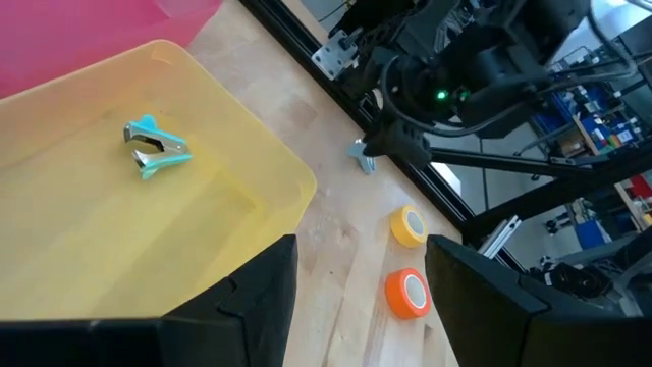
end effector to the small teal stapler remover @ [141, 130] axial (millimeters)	170
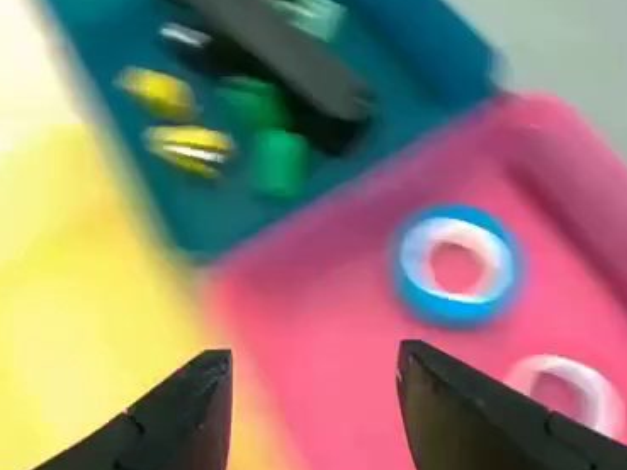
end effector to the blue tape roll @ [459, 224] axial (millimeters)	174
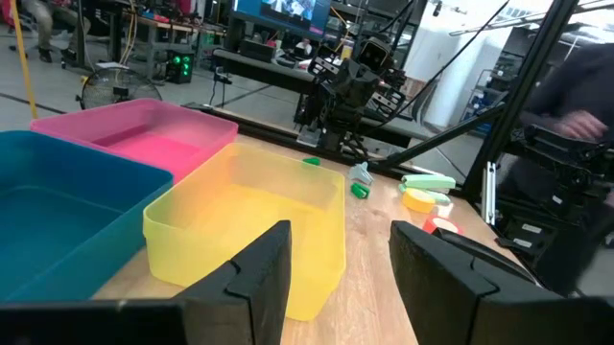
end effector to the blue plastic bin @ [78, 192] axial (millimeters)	241
